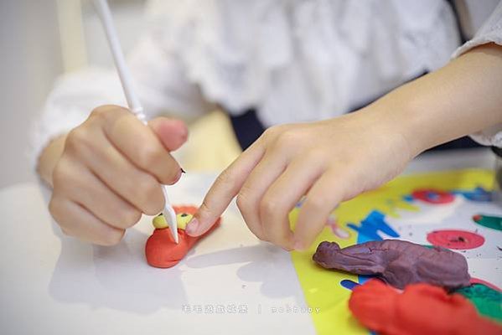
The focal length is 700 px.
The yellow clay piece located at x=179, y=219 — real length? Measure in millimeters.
Around 25 millimetres long.
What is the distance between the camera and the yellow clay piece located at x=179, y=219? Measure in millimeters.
453 millimetres, roughly.
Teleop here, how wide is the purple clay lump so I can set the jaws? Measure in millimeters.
I'd estimate 27 millimetres.
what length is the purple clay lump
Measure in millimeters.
It comes to about 87 millimetres.
